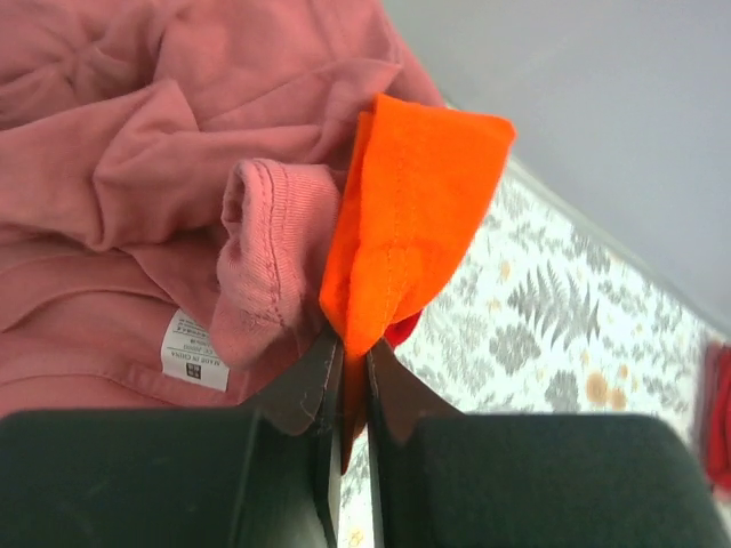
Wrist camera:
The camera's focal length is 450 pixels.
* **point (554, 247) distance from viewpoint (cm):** 53.7
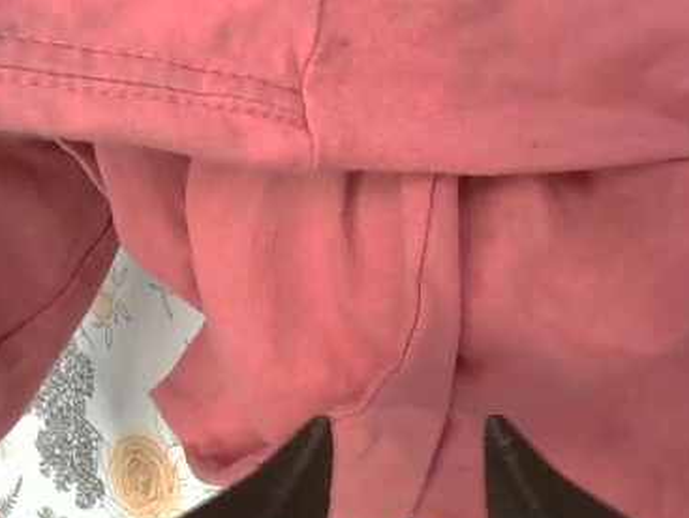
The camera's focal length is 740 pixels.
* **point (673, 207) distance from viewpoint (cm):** 18.4
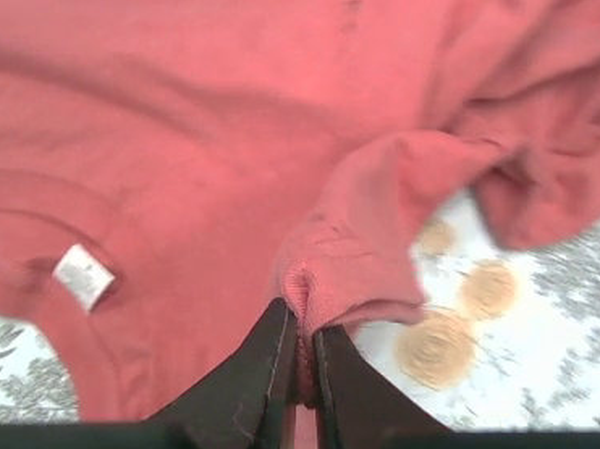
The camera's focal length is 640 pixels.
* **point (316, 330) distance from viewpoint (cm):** 12.1
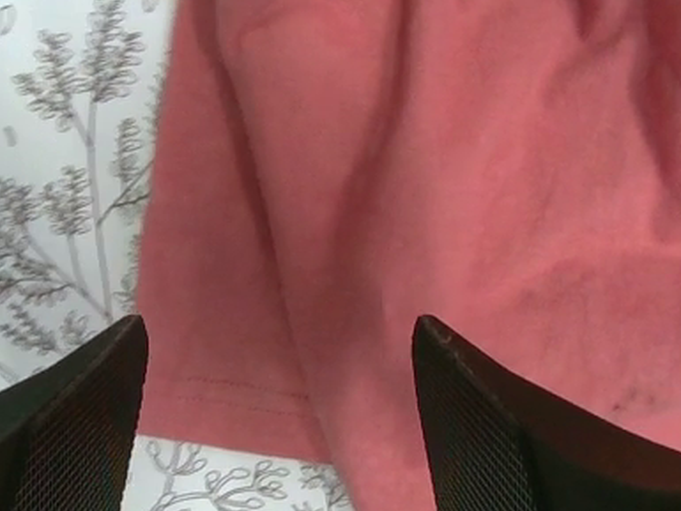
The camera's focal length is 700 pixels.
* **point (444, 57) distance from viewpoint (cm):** 17.2
